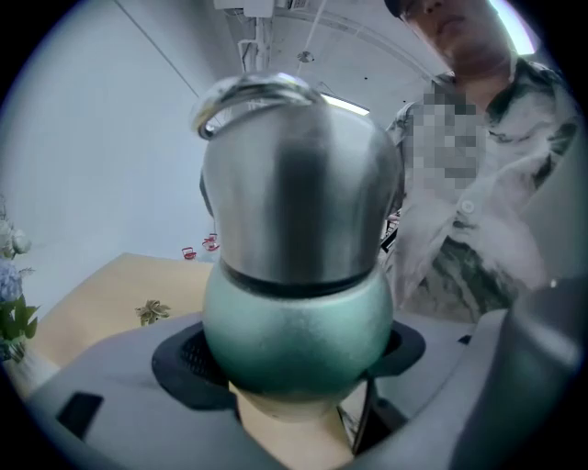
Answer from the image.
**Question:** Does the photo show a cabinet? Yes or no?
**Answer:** no

**Question:** Camera-to-steel lid at (299, 193) range?
**Answer:** 4.4 cm

